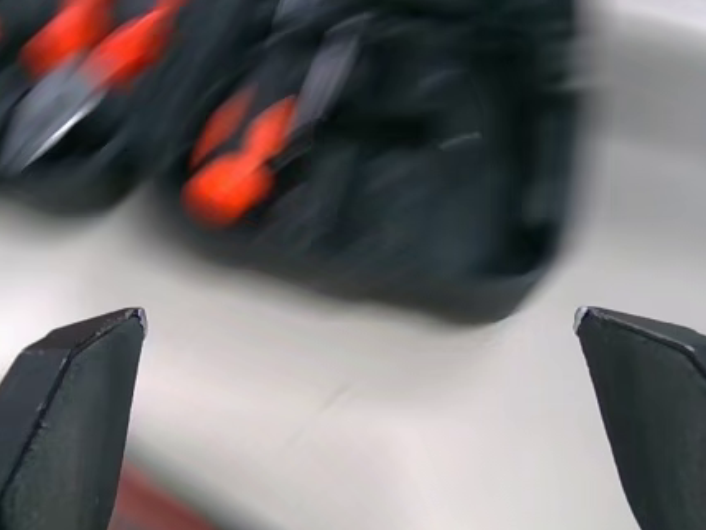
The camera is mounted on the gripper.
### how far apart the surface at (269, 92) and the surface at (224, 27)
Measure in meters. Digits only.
0.04

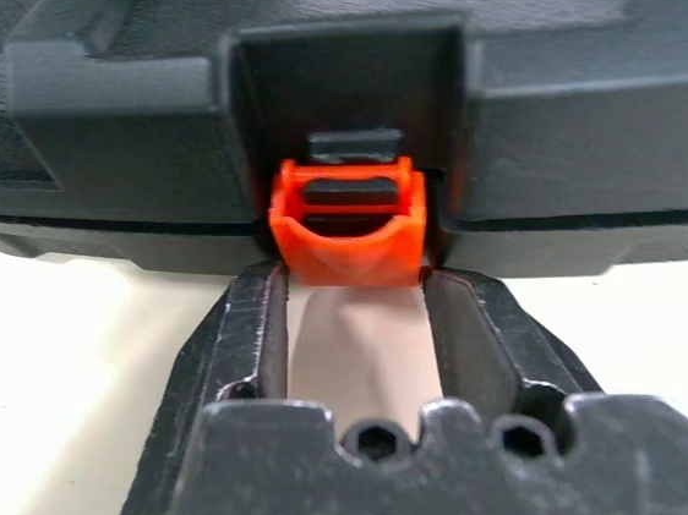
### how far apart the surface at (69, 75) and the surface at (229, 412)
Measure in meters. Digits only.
0.05

